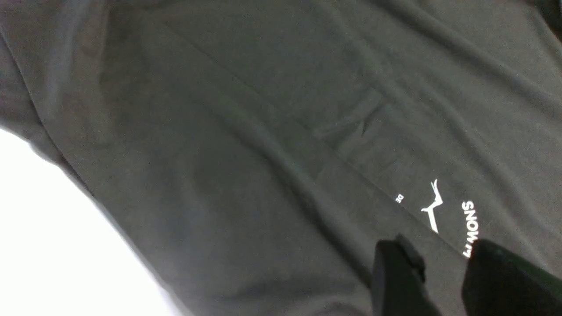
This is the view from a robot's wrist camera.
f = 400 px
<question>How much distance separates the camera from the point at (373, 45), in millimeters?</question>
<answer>375 millimeters</answer>
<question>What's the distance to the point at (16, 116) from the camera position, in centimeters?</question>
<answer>31.1 centimeters</answer>
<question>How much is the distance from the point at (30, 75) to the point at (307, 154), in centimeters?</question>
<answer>23.2 centimeters</answer>
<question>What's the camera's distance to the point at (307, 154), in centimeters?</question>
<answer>33.1 centimeters</answer>
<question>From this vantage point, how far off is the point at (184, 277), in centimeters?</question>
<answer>28.9 centimeters</answer>
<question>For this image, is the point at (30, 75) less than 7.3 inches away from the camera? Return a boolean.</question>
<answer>false</answer>
